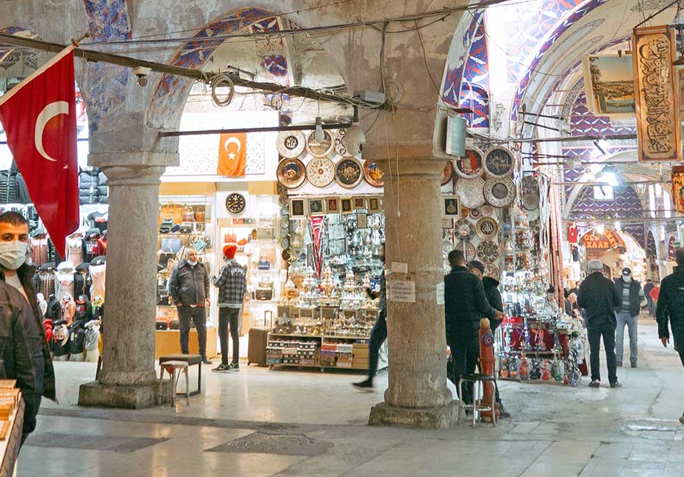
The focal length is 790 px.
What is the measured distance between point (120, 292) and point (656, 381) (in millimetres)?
7576

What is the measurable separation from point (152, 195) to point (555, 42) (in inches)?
405

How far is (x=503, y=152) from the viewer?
14814 millimetres

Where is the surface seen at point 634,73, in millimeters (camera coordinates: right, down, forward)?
(3021, -1707, 8419)

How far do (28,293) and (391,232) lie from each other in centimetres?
422

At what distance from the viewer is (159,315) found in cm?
1372

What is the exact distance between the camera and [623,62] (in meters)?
9.01

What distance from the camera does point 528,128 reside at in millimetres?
18176

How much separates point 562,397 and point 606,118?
16701 mm

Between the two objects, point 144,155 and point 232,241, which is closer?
point 144,155

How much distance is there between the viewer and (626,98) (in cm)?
915

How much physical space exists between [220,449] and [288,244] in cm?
784

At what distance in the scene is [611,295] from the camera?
11067 millimetres

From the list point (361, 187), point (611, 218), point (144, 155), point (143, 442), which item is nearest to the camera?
point (143, 442)

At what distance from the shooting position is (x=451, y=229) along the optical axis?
15032 millimetres

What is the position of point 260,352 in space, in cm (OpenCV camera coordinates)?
(-140, 195, 1349)

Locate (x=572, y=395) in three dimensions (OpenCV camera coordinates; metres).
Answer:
(2.89, 1.98, 10.14)

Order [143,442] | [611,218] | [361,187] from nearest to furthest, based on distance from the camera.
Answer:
[143,442] < [361,187] < [611,218]

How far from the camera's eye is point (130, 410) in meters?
8.60

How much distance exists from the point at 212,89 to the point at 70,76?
127 centimetres

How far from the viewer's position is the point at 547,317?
11765 mm

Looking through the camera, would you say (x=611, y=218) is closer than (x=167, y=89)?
No

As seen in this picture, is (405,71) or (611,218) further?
(611,218)
